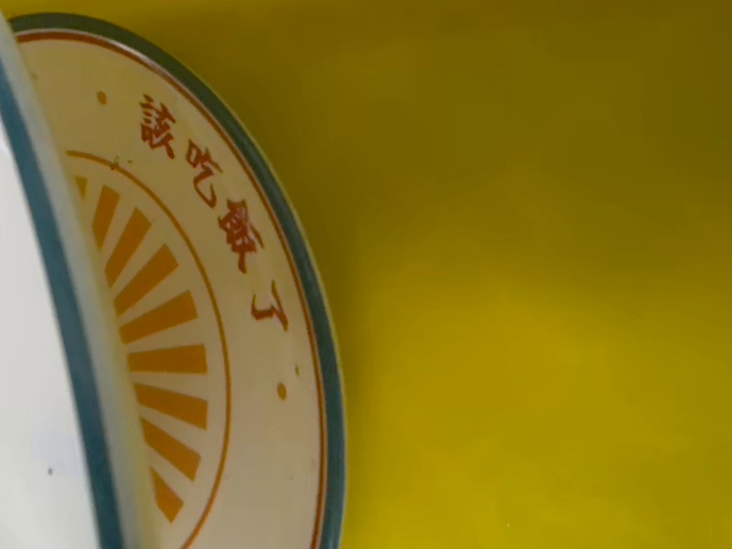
The image puts the cream plate at [205, 242] at a depth of 0.182 meters.
The spot at [431, 108] appears at a camera distance of 0.173 meters.
The camera sees the spot at [517, 441] at a depth of 0.173 meters.
The spot at [593, 104] sits 0.162 meters from the camera.
The range from the camera to the spot at [573, 54] is 0.163 meters.
The camera is separated from the spot at [664, 493] by 0.165 meters.
Relative to the camera, the spot at [659, 143] sits at a depth of 0.159 meters.
